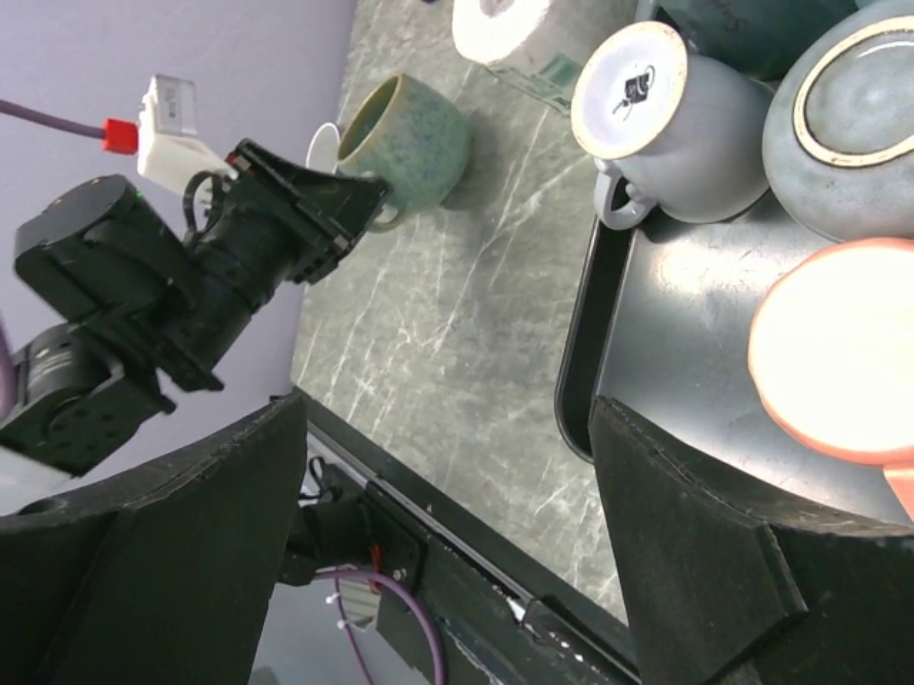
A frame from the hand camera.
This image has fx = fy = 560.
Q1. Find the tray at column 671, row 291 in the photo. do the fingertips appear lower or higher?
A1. lower

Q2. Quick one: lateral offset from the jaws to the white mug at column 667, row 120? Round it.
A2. 9 centimeters to the right

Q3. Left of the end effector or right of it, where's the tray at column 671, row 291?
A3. right

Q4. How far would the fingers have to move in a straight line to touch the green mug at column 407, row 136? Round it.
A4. about 35 centimeters

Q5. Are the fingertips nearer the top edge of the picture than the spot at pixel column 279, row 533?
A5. yes

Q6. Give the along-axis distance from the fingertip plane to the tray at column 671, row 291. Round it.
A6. about 17 centimeters

